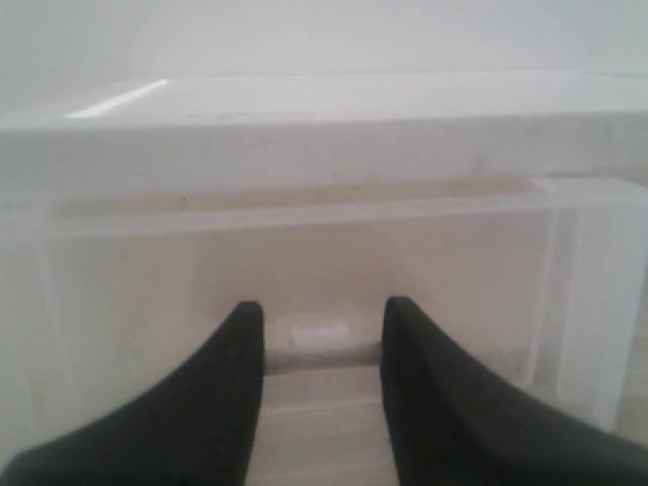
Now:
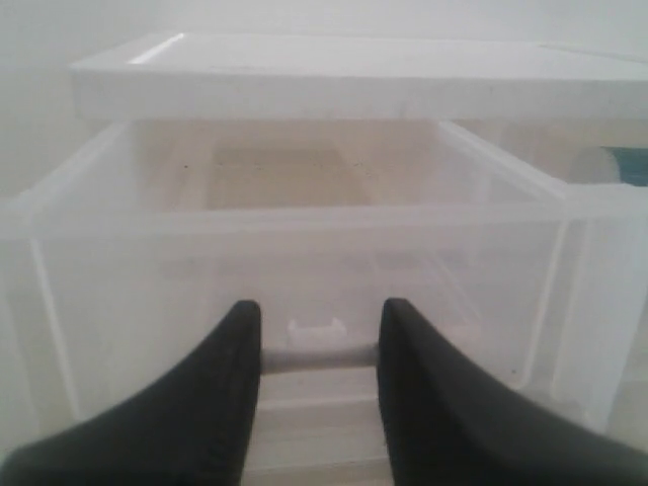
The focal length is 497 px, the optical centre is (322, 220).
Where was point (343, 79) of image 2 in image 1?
[401, 126]
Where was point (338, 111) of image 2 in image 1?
[393, 173]
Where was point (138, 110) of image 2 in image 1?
[91, 183]
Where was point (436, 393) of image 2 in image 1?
on the gripper
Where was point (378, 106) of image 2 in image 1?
[450, 163]
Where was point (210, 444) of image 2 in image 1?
on the gripper
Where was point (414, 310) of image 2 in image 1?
on the gripper
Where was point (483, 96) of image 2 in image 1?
[600, 144]
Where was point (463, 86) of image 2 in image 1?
[572, 131]
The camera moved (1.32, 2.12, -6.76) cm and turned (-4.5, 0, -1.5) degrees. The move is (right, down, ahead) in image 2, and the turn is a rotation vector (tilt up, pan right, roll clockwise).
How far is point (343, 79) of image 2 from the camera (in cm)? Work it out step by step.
In image 1: (401, 126)
Lens distortion: small
With the camera's turn undone = (401, 126) rotated by (4.5, 0, 1.5) degrees = (405, 87)
Shift in x = 405 - 343 = 62 px
Pixels from centre = 405 - 322 = 83 px
Depth = (focal length * move right - pixels from centre * move ahead) / shift = (497 * 1.32 - 83 * (-6.76)) / 62 = (656.04 - (-561.08)) / 62 = 1217.12 / 62 = 19.6 cm
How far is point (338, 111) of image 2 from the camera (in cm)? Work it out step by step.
In image 1: (393, 173)
Lens distortion: small
With the camera's turn undone = (393, 173) rotated by (4.5, 0, 1.5) degrees = (395, 135)
Shift in x = 395 - 338 = 57 px
Pixels from centre = 395 - 322 = 73 px
Depth = (focal length * move right - pixels from centre * move ahead) / shift = (497 * 1.32 - 73 * (-6.76)) / 57 = (656.04 - (-493.48)) / 57 = 1149.52 / 57 = 20.2 cm
